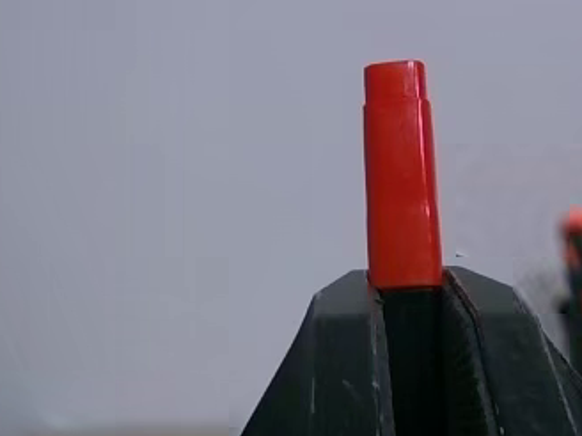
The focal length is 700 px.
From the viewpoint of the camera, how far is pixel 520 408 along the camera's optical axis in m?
0.063

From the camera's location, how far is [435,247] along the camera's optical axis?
0.095 metres

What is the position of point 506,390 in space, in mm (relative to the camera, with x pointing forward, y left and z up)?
(65, -20, -16)

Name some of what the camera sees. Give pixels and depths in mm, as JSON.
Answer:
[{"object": "slim red marker", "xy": [398, 172], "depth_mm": 99}]

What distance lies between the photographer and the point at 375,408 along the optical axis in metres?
0.065

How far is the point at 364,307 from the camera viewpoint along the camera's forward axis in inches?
3.30

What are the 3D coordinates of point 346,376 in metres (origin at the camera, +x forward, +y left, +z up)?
(0.070, -0.006, -0.016)

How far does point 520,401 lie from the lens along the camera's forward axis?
0.064 metres

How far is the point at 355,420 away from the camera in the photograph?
0.064 metres

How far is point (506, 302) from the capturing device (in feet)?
0.261

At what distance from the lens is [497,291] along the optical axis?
0.274ft
